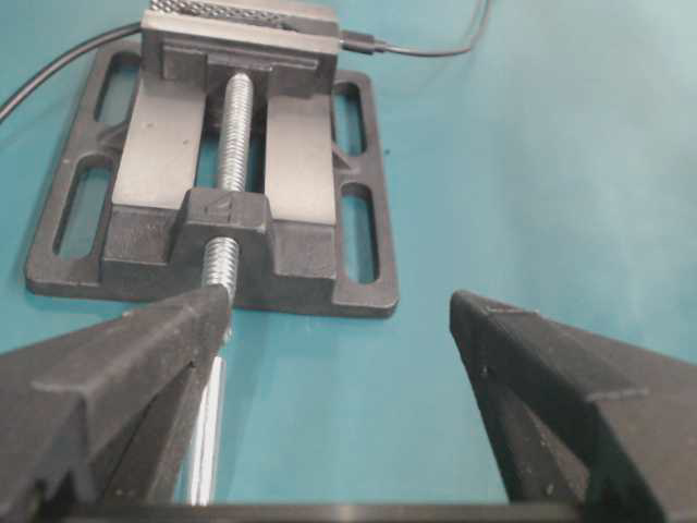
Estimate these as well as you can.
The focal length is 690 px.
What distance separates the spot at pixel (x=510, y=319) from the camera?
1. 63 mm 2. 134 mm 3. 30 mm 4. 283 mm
2
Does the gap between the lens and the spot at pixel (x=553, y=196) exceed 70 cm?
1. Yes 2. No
2
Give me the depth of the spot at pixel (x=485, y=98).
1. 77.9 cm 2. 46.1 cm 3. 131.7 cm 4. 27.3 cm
2
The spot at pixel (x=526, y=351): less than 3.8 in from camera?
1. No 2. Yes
1
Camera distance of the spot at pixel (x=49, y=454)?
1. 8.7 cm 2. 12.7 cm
1
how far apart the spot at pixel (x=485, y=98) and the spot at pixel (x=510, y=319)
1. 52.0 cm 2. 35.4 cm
2
